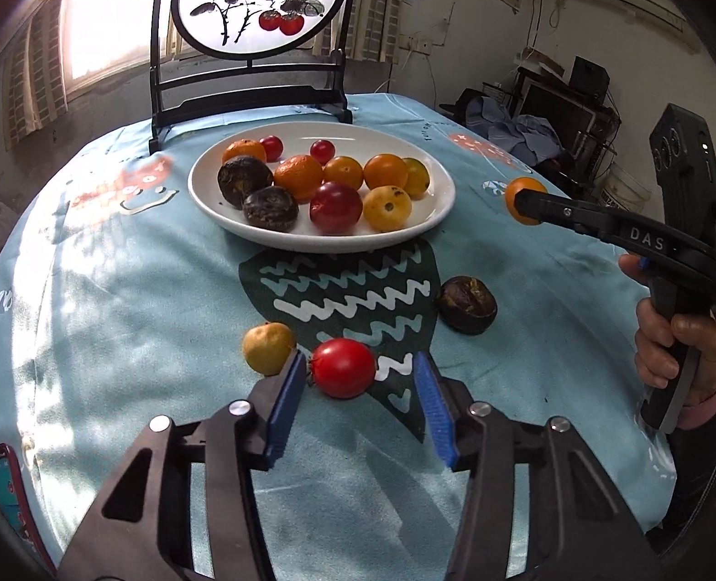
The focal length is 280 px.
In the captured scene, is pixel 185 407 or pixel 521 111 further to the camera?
pixel 521 111

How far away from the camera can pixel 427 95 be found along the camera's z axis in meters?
1.113

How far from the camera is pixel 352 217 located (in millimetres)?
197

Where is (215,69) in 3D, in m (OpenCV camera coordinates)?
(-0.527, -0.808, 0.689)

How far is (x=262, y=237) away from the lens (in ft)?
0.540

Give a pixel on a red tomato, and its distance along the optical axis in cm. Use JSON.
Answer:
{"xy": [343, 368], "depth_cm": 12.8}

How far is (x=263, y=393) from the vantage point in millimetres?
85

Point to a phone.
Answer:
(12,495)

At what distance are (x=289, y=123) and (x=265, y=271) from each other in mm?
243

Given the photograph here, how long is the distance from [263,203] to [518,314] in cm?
21.2

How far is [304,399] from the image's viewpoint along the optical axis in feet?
0.441

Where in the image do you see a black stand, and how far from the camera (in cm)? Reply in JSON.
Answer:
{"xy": [249, 99], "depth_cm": 38.9}

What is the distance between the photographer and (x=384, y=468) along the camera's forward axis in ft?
0.380

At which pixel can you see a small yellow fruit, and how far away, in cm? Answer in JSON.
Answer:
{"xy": [267, 347], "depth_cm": 13.0}

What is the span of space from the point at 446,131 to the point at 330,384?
52.4cm

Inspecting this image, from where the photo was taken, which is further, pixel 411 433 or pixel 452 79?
pixel 452 79

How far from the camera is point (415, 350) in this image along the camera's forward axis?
16.5 centimetres

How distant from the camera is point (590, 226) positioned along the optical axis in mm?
116

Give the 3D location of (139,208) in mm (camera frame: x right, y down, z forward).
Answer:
(-223, -81, 212)

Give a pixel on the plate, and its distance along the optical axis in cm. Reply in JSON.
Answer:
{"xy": [432, 217], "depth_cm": 21.1}

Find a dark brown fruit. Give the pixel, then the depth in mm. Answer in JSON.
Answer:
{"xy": [466, 304], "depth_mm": 167}

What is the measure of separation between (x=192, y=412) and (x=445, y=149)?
0.453 meters
